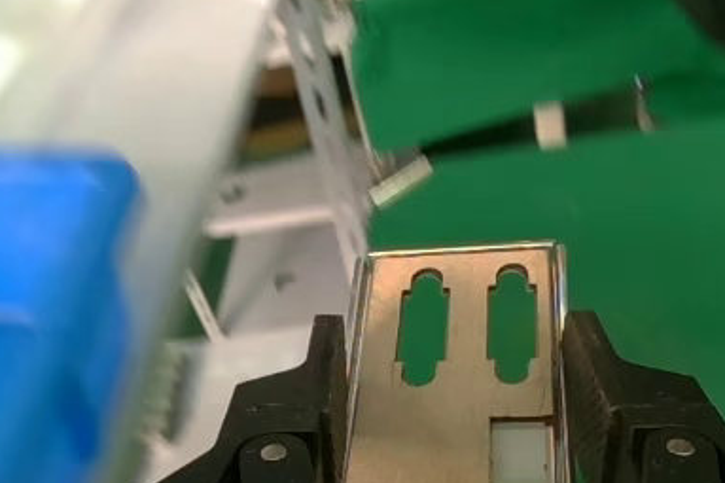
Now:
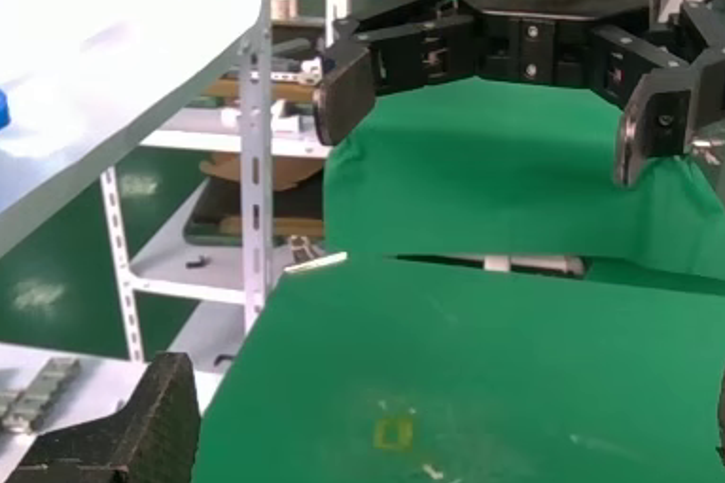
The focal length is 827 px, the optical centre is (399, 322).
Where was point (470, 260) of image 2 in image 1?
[524, 118]
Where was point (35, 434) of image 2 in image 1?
[172, 445]
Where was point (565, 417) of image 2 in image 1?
out of view
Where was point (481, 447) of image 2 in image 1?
[667, 350]
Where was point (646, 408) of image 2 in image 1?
out of view
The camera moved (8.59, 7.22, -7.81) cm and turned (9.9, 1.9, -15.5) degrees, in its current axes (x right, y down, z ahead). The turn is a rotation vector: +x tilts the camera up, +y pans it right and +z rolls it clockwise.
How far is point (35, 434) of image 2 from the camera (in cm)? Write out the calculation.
Match in image 1: (172, 445)
Lens distortion: small
With the camera's turn undone = (172, 445) rotated by (-9.9, -1.9, 15.5) degrees = (88, 523)
Disparity in y = 523 - 434 = 89 px
Pixels from centre = 523 - 322 = 201 px
Depth = (focal length · move down - pixels from centre · move ahead) / disparity = (827 · 7.22 - 201 · (-7.81)) / 89 = (5970.94 - (-1569.81)) / 89 = 7540.75 / 89 = 84.7 cm
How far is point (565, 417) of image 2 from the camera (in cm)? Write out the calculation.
Match in image 1: out of view, so can't triangulate
Depth by eye ≈ 72.5 cm
